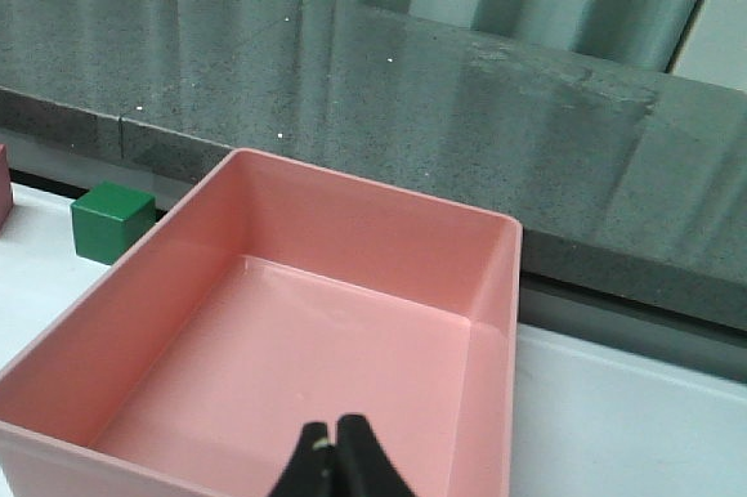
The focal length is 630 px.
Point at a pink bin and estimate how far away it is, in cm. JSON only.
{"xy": [302, 292], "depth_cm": 53.8}
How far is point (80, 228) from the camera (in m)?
0.524
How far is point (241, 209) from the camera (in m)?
0.535
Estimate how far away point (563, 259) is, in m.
0.511
